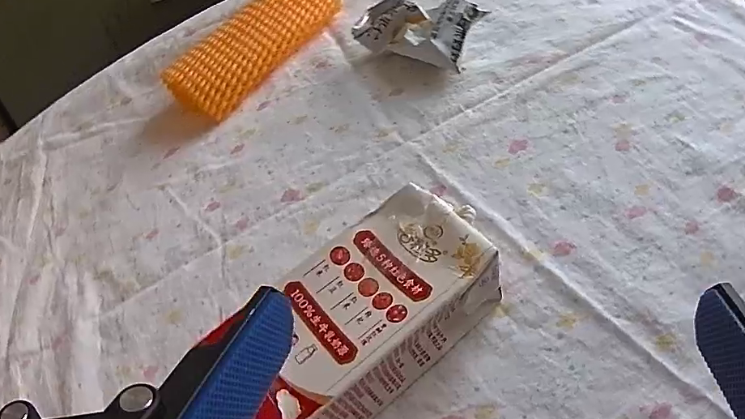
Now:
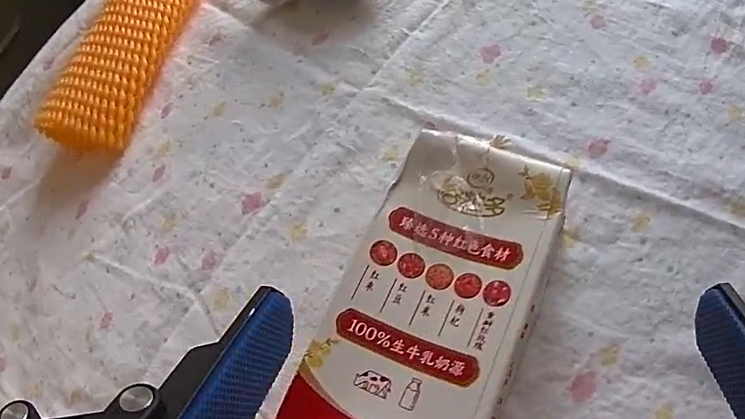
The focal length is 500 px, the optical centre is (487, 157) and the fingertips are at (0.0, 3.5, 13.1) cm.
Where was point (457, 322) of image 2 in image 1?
[360, 321]
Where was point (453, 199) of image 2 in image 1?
[407, 239]
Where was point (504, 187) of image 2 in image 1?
[445, 244]
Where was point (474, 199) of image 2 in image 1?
[421, 245]
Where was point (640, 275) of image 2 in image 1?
[542, 362]
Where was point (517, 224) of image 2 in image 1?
[440, 273]
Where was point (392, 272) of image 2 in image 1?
[338, 271]
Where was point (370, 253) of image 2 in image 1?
[331, 252]
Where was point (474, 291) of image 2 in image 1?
[384, 306]
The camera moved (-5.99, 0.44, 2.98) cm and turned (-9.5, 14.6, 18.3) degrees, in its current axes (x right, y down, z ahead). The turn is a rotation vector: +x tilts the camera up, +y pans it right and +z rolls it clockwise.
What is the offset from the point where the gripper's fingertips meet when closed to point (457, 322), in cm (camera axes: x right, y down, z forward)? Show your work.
Match in image 1: (360, 321)
Lens distortion: small
Without the rotation = (360, 321) rotated by (9.5, -14.6, -18.3) degrees = (274, 297)
Disparity in x = 274 - 457 = -183 px
Pixels from centre = 274 - 487 = -213 px
Depth = (focal length · move right - pixels from centre · move ahead) / disparity = (500 · (-5.99) - (-213) · 2.98) / (-183) = (-2995 - (-634.74)) / (-183) = -2360.26 / (-183) = 12.9 cm
Right of the camera = (x - centre x) · depth / focal length = (457 - 487) · 12.9 / 500 = -0.8 cm
Down from the camera = (y - centre y) · depth / focal length = (322 - 157) · 12.9 / 500 = 4.3 cm
From the fingertips = (right, down, depth) - fingertips = (-0.8, 4.3, 12.9) - (0.0, 3.5, 13.1) = (-0.8, 0.8, -0.2) cm
Between the fingers? yes
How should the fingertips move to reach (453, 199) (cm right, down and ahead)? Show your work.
Match in image 1: (407, 239)
Lens distortion: small
Without the rotation = (407, 239) rotated by (9.5, -14.6, -18.3) degrees = (292, 202)
Disparity in x = 292 - 453 = -161 px
Pixels from centre = 292 - 487 = -195 px
Depth = (focal length · move right - pixels from centre · move ahead) / disparity = (500 · (-5.99) - (-195) · 2.98) / (-161) = (-2995 - (-581.1)) / (-161) = -2413.9 / (-161) = 15.0 cm
Right of the camera = (x - centre x) · depth / focal length = (453 - 487) · 15.0 / 500 = -1.0 cm
Down from the camera = (y - centre y) · depth / focal length = (199 - 157) · 15.0 / 500 = 1.3 cm
From the fingertips = (right, down, depth) - fingertips = (-1.0, 1.3, 15.0) - (0.0, 3.5, 13.1) = (-1.0, -2.2, 1.9) cm
Between the fingers? no
